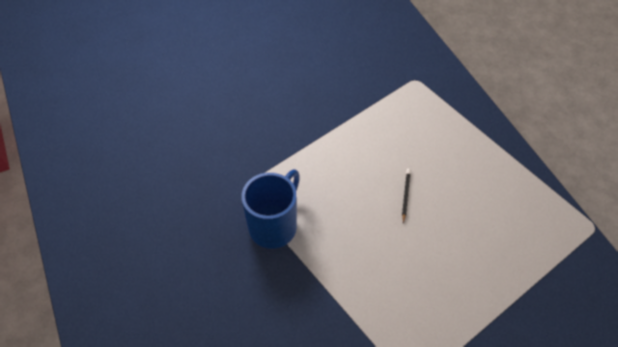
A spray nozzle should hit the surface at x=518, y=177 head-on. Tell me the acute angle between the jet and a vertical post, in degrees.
0°
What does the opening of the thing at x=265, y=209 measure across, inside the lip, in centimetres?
6.9 centimetres
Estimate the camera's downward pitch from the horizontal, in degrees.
55°
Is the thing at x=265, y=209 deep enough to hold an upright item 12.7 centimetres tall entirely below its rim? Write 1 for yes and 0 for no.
0
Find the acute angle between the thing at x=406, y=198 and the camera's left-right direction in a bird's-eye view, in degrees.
80°
